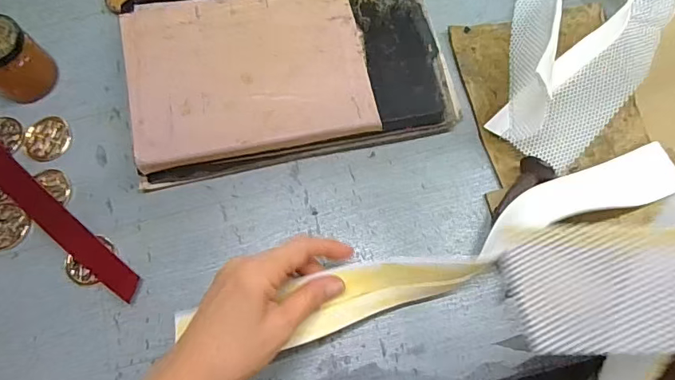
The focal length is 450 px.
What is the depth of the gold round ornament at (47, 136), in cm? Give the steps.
Edges: (23, 140), (72, 140)
Real size ~ 4.9 cm
Apparent size = 72 - 23 = 49 px
Distance = focal length * real size / apparent size = 450 * 4.9 / 49 = 45.0 cm
